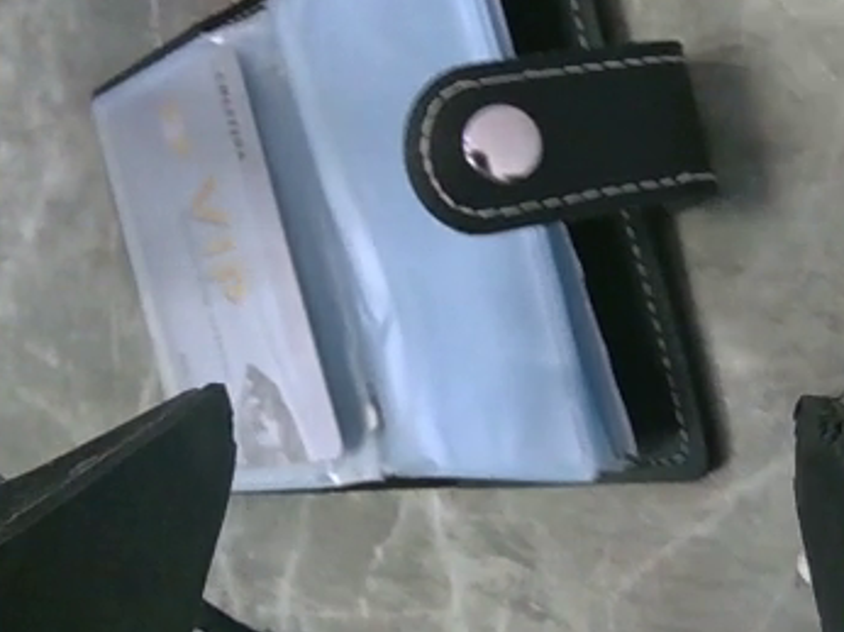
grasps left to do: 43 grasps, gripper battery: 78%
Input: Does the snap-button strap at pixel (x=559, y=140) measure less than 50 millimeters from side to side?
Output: yes
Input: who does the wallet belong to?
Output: Can't tell who owns it from the photo.
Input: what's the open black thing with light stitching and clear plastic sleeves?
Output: It's a card holder or wallet lying open.
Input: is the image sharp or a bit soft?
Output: A bit soft and blurry
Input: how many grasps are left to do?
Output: 43 grasps
